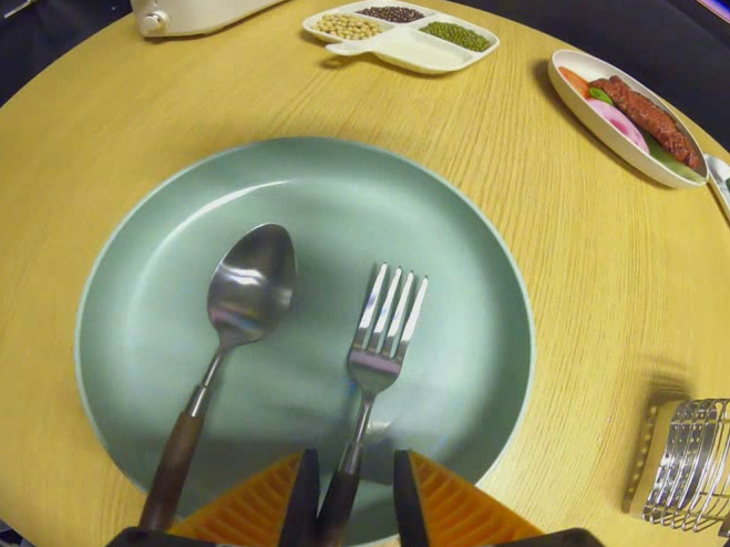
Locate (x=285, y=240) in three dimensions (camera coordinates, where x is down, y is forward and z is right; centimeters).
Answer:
(-1.8, 16.8, -3.7)

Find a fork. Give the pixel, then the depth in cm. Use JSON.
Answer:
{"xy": [386, 330], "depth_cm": 16.0}

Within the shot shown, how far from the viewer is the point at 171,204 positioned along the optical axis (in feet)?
0.507

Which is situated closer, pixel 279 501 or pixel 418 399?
pixel 279 501

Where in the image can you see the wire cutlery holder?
(712, 464)

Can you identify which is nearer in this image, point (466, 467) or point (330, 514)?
point (330, 514)

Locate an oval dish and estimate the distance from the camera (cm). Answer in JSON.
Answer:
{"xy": [630, 115], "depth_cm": 24.7}

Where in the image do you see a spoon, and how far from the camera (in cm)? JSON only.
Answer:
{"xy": [246, 290], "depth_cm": 15.3}

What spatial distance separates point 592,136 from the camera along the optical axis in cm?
24.9

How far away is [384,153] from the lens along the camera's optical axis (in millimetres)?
167

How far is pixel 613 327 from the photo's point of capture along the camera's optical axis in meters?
0.183

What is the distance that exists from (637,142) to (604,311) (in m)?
0.206

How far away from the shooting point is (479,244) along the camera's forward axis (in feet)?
0.548

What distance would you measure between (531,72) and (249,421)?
0.398 m

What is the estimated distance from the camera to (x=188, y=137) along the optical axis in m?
0.202

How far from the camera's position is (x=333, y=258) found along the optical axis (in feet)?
0.564

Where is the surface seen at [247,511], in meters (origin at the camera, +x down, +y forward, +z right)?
(0.079, 0.080, -0.035)

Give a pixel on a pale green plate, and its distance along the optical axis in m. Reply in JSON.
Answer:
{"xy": [446, 236], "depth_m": 0.176}

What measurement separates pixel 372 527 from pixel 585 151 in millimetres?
320

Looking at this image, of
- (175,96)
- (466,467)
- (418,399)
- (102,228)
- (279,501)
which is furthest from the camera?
(175,96)

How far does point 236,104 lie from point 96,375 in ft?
0.689

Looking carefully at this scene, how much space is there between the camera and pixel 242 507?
0.082 m
